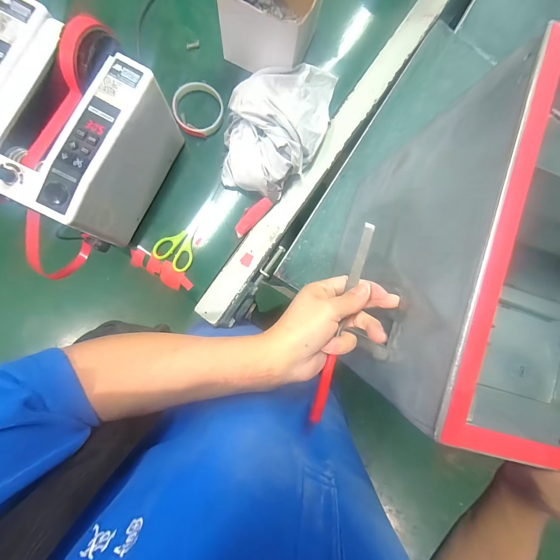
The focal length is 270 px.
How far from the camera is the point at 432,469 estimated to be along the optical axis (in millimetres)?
1206

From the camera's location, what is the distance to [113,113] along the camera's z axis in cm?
30.7

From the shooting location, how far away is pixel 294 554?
14.6cm

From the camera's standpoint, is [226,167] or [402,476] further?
[402,476]

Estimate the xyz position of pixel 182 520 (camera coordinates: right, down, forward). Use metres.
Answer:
(-0.052, 0.128, 0.142)

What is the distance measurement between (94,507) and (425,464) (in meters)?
1.504

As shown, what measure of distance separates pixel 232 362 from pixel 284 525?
0.329ft

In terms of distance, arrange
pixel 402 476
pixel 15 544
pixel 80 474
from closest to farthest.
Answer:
pixel 15 544 < pixel 80 474 < pixel 402 476

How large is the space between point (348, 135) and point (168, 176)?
326mm

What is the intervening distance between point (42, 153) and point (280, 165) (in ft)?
0.969

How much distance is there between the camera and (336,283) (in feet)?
0.792

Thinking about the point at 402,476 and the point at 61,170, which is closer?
the point at 61,170

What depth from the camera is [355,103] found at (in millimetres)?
489

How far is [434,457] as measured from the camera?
3.958 feet

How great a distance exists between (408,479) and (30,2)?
1821mm

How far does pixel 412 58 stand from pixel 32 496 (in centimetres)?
76.4

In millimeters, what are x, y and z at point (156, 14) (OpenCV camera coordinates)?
(-207, -446, 446)

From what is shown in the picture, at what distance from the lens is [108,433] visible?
209mm

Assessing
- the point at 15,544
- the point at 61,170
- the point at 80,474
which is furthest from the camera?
the point at 61,170

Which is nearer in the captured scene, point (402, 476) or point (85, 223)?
point (85, 223)

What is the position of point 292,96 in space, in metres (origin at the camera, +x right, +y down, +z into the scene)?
(0.021, -0.303, 0.439)

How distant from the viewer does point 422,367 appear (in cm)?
20.5

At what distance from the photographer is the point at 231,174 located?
441mm
